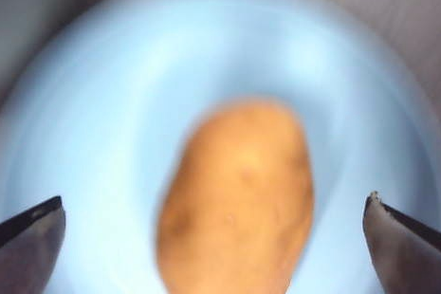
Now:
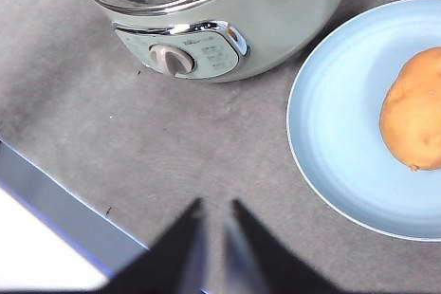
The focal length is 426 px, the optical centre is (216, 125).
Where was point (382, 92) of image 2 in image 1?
[163, 166]
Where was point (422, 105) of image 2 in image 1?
[219, 249]
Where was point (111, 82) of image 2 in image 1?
out of view
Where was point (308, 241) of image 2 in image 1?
out of view
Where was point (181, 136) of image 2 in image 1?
out of view
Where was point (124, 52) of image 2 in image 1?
out of view
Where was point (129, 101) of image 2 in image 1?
out of view
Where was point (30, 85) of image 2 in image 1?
out of view
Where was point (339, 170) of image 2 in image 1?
out of view
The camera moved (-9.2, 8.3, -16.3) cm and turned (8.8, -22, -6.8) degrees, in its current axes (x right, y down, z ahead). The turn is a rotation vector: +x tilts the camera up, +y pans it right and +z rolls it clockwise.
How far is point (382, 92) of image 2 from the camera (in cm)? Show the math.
In image 1: (163, 166)
Lens distortion: small
Without the rotation = (163, 166) rotated by (-8.8, 22, 6.8) degrees = (321, 239)
Parallax in y = 239 − 92 = 147 px
Pixels from centre = 239 − 125 = 114 px
Depth = (focal length × move down − pixels from centre × move ahead) ÷ parallax = (426 × 8.3 − 114 × (-16.3)) ÷ 147 = (3535.8 − (-1858.2)) ÷ 147 = 5394 ÷ 147 = 36.7 cm
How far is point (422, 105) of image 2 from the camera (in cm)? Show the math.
In image 1: (219, 249)
Lens distortion: small
Without the rotation = (219, 249) rotated by (-8.8, 22, 6.8) degrees = (375, 347)
Parallax in y = 347 − 105 = 242 px
Pixels from centre = 347 − 125 = 222 px
Depth = (focal length × move down − pixels from centre × move ahead) ÷ parallax = (426 × 8.3 − 222 × (-16.3)) ÷ 242 = (3535.8 − (-3618.6)) ÷ 242 = 7154.4 ÷ 242 = 29.6 cm
